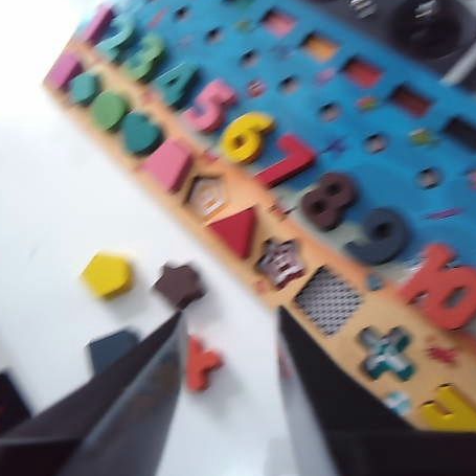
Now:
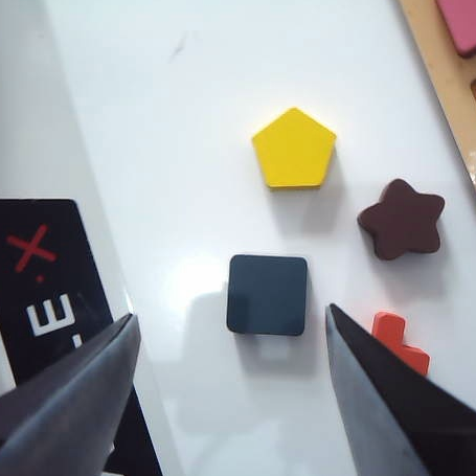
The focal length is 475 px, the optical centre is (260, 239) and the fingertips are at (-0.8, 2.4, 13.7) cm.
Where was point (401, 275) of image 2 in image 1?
[195, 314]
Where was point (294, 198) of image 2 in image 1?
[121, 298]
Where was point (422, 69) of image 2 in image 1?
[159, 207]
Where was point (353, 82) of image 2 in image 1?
[130, 227]
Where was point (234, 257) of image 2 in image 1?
[86, 346]
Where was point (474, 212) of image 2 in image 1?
[215, 264]
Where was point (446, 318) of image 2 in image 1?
[228, 328]
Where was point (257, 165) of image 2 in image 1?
[91, 288]
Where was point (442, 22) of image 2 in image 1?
[159, 181]
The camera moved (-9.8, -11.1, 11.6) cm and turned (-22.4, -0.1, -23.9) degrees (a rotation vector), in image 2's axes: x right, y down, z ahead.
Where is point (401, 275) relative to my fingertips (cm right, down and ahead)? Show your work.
In image 1: (195, 314)
Lens distortion: small
With the camera's turn undone = (195, 314) rotated by (22.4, 0.1, 23.9) degrees = (208, 97)
Parallax in x = 208 - 401 = -193 px
Pixels from centre = 208 - 260 = -52 px
Depth = (focal length · move right - pixels from centre · move ahead) / parallax = (475 · (-9.8) - (-52) · 11.6) / (-193) = (-4655 - (-603.2)) / (-193) = -4051.8 / (-193) = 21.0 cm
Right of the camera = (x - centre x) · depth / focal length = (401 - 260) · 21.0 / 475 = 6.2 cm
Down from the camera = (y - centre y) · depth / focal length = (275 - 239) · 21.0 / 475 = 1.6 cm
Offset = (right, down, depth) - fingertips = (6.2, 1.6, 21.0) - (-0.8, 2.4, 13.7) = (7.0, -0.8, 7.3) cm
Between the fingers? no
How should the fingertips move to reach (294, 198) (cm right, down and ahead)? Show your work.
In image 1: (121, 298)
Lens distortion: small
With the camera's turn undone = (121, 298) rotated by (22.4, 0.1, 23.9) degrees = (142, 48)
Parallax in x = 142 - 294 = -152 px
Pixels from centre = 142 - 260 = -118 px
Depth = (focal length · move right - pixels from centre · move ahead) / parallax = (475 · (-9.8) - (-118) · 11.6) / (-152) = (-4655 - (-1368.8)) / (-152) = -3286.2 / (-152) = 21.6 cm
Right of the camera = (x - centre x) · depth / focal length = (294 - 260) · 21.6 / 475 = 1.5 cm
Down from the camera = (y - centre y) · depth / focal length = (198 - 239) · 21.6 / 475 = -1.9 cm
Offset = (right, down, depth) - fingertips = (1.5, -1.9, 21.6) - (-0.8, 2.4, 13.7) = (2.3, -4.3, 7.9) cm
Between the fingers? no
